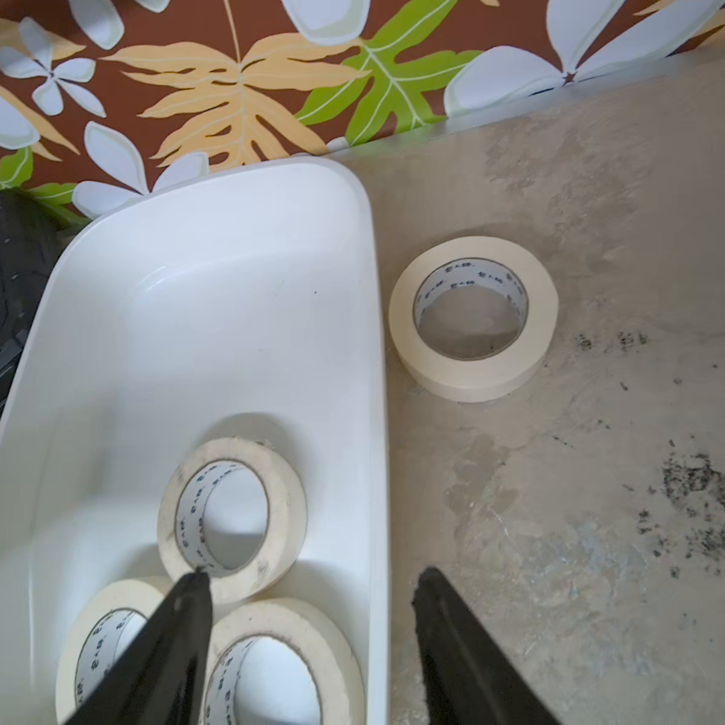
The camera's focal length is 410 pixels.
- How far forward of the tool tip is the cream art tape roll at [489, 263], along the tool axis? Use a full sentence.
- The forward distance from the fingertips along the gripper's axis to the cream art tape roll at [489, 263] is 25.0 centimeters.
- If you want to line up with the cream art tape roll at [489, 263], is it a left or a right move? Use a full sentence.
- The side of the gripper that the cream art tape roll at [489, 263] is on is the right.
